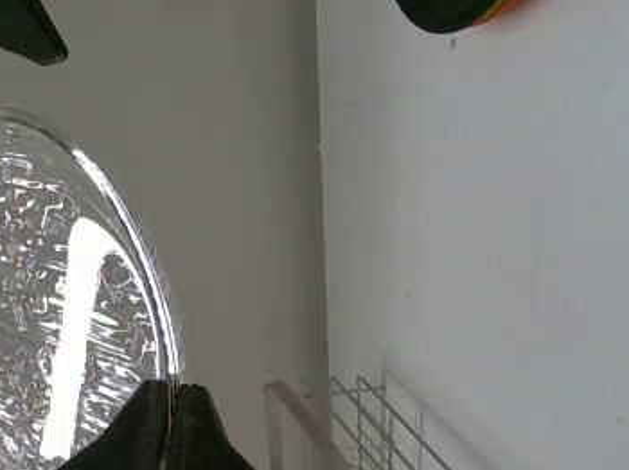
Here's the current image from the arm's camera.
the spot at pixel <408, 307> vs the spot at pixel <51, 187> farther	spot at pixel <408, 307>
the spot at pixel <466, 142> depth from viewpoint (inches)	19.8
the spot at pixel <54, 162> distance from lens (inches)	6.9
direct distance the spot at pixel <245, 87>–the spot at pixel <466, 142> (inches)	10.6
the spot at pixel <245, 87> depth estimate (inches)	27.4
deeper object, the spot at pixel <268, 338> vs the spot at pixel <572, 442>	spot at pixel <268, 338>
